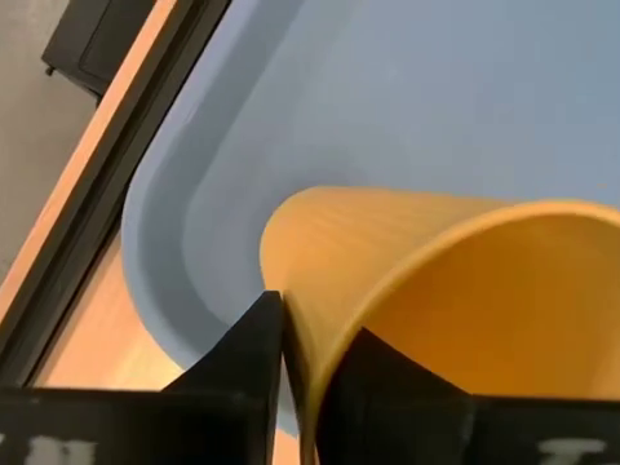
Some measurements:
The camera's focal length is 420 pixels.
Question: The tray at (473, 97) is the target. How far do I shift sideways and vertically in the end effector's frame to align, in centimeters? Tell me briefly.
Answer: It's 8.8 cm right and 5.1 cm up.

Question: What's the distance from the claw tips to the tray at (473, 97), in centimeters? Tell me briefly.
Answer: 13.9 cm, roughly.

